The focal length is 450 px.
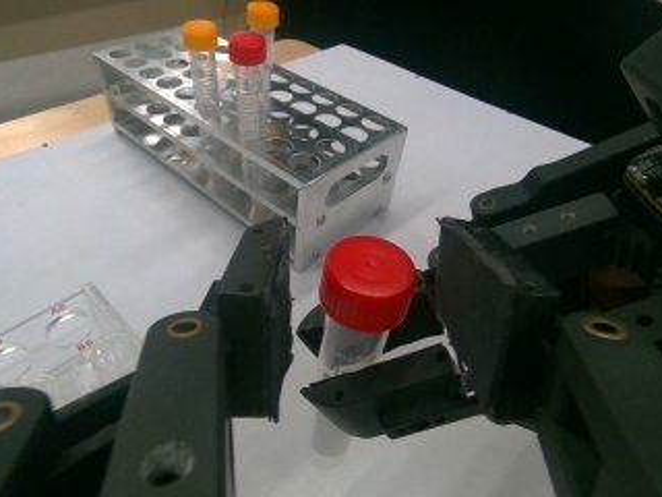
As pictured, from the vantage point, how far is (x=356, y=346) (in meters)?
0.105

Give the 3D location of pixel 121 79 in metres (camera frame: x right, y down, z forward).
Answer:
(-0.174, -0.140, 0.363)

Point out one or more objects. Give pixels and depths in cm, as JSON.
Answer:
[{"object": "red-capped tube", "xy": [363, 299], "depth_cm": 9.3}]

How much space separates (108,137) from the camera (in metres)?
0.398

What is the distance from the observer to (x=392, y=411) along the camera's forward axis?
0.362 feet

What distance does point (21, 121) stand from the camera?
0.441 m

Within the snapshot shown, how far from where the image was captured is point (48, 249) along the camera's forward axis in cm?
29.5

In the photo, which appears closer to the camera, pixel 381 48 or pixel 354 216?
pixel 354 216

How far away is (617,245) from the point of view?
4.52 inches

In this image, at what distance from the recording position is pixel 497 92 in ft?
3.501

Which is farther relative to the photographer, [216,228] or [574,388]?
[216,228]

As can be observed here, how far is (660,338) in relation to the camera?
0.296 ft

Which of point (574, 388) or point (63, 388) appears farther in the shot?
point (63, 388)

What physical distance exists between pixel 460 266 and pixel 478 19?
3.671ft

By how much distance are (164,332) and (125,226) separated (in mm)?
279

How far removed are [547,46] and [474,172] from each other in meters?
0.722

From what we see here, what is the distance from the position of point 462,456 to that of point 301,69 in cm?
46.2

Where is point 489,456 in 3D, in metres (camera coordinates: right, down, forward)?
(0.078, 0.103, 0.223)
